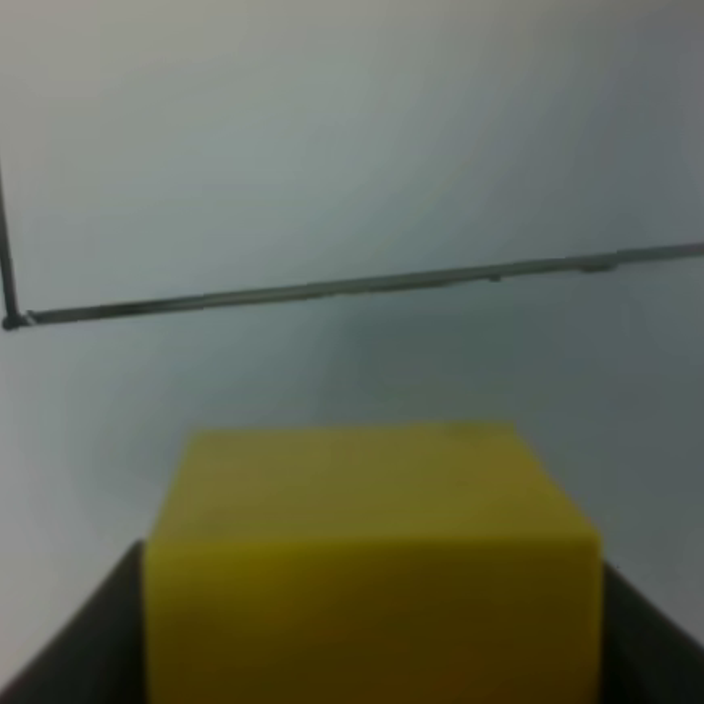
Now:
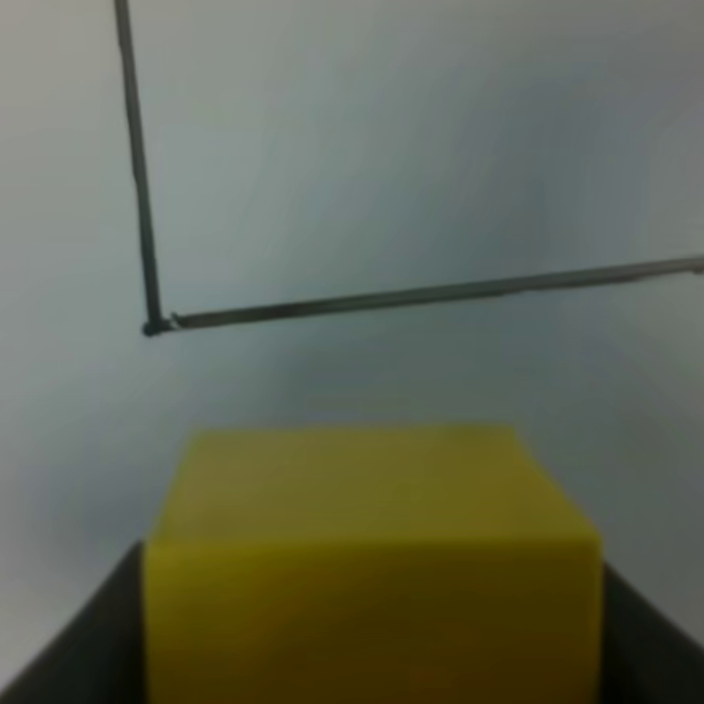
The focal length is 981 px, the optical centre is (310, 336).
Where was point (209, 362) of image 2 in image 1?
[62, 354]
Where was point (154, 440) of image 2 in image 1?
[13, 427]
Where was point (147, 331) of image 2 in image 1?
[6, 326]
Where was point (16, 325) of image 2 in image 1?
out of view
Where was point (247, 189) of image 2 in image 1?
[94, 188]
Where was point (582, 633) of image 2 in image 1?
on the gripper
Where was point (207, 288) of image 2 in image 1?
[59, 283]
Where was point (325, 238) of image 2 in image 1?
[168, 235]
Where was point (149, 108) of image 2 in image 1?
[1, 110]
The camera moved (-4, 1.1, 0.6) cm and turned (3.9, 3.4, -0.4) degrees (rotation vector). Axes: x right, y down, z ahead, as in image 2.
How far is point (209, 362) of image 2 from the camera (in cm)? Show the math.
In image 1: (62, 354)
Lens distortion: small
With the camera's turn undone = (62, 354) rotated by (-3.9, -3.4, 0.4) degrees = (-2, 420)
Parallax in x = -2 − 209 = -211 px
Pixels from centre = -2 − 310 = -312 px
Depth = (focal length × move right − pixels from centre × move ahead) ÷ parallax = (981 × (-4) − (-312) × 0.6) ÷ (-211) = (-3924 − (-187.2)) ÷ (-211) = -3736.8 ÷ (-211) = 17.7 cm
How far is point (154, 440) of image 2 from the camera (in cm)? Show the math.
In image 1: (13, 427)
Lens distortion: small
With the camera's turn undone = (13, 427) rotated by (-3.9, -3.4, 0.4) degrees = (-56, 495)
Parallax in x = -56 − 154 = -210 px
Pixels from centre = -56 − 310 = -366 px
Depth = (focal length × move right − pixels from centre × move ahead) ÷ parallax = (981 × (-4) − (-366) × 0.6) ÷ (-210) = (-3924 − (-219.6)) ÷ (-210) = -3704.4 ÷ (-210) = 17.6 cm
